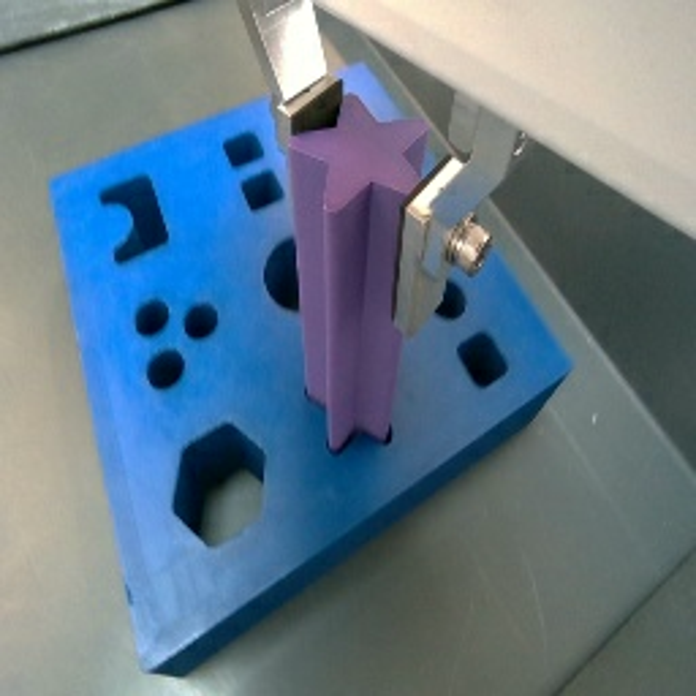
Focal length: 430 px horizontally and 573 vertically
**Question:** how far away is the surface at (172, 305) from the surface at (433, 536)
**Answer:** 175 mm

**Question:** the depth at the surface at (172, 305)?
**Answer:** 233 mm

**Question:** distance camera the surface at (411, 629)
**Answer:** 220 mm

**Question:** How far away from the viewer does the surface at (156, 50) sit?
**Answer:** 403 mm

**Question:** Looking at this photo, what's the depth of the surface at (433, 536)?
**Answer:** 239 mm

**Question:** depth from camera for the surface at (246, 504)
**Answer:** 240 mm

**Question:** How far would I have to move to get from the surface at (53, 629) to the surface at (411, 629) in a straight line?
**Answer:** 183 mm

